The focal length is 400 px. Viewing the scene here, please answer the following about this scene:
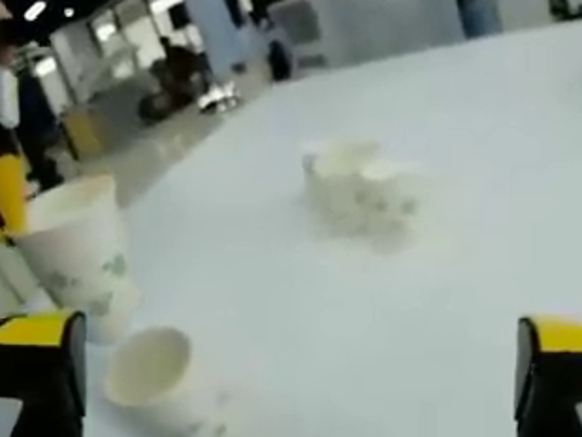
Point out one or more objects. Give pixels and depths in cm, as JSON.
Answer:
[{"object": "tipped cup", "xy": [161, 377], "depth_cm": 25.5}, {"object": "upright paper cup", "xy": [76, 245], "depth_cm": 18.0}]

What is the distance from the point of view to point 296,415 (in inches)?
11.11

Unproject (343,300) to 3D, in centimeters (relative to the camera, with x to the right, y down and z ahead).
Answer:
(4.9, 7.8, 37.1)

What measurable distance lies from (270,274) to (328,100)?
0.604 m

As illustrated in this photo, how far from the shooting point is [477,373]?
0.252m

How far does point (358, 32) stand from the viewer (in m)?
1.127

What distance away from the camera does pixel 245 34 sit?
2351mm

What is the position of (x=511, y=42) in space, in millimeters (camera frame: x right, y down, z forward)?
(569, -427, 837)

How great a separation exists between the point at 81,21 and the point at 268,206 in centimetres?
558.8

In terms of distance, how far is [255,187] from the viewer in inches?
25.85

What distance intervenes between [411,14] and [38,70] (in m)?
5.346

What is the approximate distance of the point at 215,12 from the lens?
2.199 m

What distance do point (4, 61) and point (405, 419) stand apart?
0.341 m

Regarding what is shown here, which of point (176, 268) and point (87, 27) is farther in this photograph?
point (87, 27)

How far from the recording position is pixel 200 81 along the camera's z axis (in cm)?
486.7

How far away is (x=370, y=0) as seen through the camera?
3.489 feet

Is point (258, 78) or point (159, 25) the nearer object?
point (258, 78)

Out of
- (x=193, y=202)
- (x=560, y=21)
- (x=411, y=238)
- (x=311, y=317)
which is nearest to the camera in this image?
(x=311, y=317)
